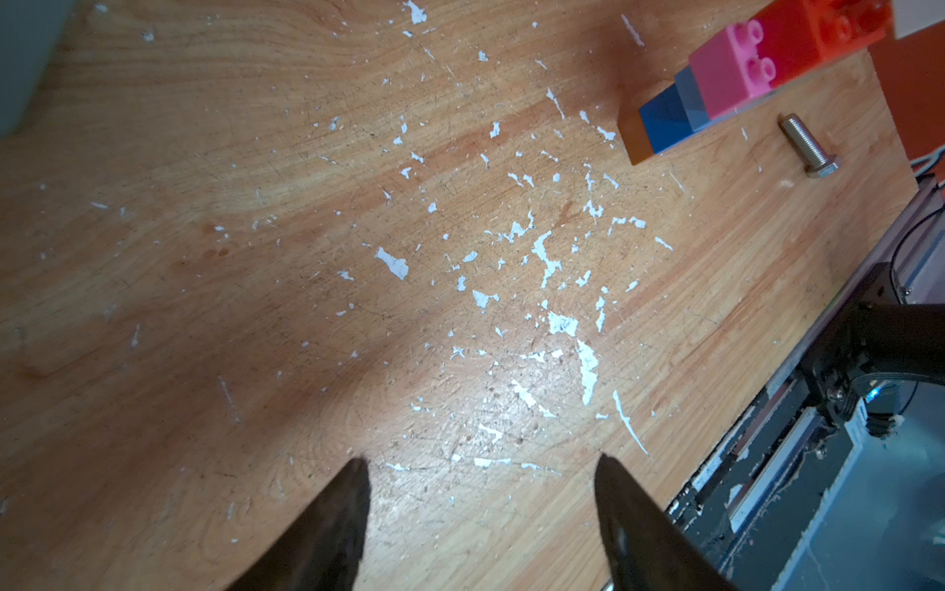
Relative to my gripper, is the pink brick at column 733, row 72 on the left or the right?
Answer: right
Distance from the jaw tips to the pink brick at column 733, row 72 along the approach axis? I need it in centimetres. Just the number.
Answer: 11.4
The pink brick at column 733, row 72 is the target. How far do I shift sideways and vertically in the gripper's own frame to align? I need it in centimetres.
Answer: right 11.7 / up 10.1
